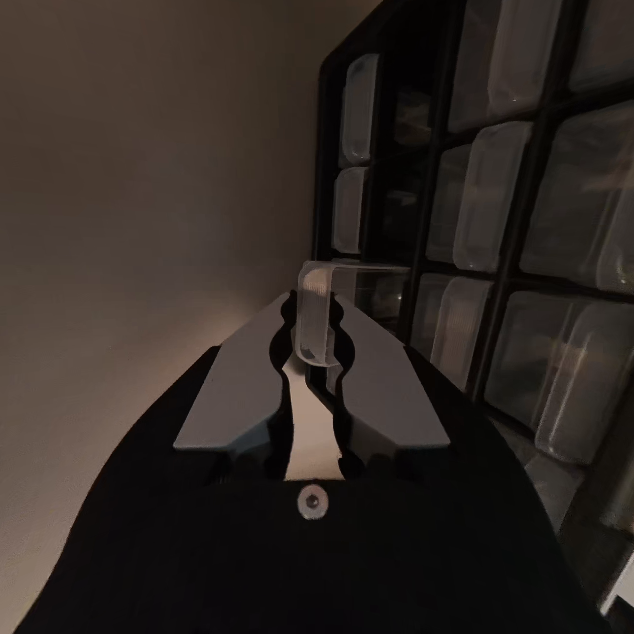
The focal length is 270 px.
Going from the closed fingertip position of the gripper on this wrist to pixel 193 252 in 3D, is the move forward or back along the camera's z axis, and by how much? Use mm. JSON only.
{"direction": "forward", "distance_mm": 37}

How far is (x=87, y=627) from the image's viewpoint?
0.037 metres

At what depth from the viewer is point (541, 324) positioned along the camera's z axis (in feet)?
0.328

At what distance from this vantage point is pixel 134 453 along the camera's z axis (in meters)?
0.062

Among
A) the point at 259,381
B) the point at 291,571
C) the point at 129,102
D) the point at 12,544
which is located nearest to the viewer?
the point at 291,571

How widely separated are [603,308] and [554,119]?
0.219 feet

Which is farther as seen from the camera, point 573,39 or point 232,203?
point 232,203

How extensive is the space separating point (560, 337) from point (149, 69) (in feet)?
0.798

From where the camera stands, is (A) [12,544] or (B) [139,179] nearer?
(B) [139,179]

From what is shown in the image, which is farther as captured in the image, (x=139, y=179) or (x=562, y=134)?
(x=139, y=179)

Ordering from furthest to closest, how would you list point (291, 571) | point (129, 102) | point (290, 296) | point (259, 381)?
point (129, 102)
point (290, 296)
point (259, 381)
point (291, 571)

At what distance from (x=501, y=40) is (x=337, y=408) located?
139 millimetres

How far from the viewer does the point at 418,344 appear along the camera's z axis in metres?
0.155

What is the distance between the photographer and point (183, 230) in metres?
0.184

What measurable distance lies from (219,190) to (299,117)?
83 millimetres

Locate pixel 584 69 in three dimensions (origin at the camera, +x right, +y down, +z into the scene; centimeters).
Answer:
(8.6, -7.9, 8.5)

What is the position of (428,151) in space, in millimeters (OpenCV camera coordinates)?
(57, -84, 135)

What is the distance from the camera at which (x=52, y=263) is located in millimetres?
156

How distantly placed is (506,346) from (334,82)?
203 mm

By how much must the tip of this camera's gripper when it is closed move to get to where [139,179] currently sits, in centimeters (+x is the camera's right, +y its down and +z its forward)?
(-10.8, -7.2, 1.1)

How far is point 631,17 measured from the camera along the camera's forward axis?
76mm

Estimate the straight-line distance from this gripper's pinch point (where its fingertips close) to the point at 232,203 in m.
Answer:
0.100

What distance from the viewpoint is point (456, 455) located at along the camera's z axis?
0.062 meters

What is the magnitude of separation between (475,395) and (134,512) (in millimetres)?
132

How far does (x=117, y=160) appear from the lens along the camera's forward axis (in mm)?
157

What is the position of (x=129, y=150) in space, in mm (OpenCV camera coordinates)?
(-112, -99, 158)

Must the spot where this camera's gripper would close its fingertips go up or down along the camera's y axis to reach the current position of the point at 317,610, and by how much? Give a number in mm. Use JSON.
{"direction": "down", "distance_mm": 56}
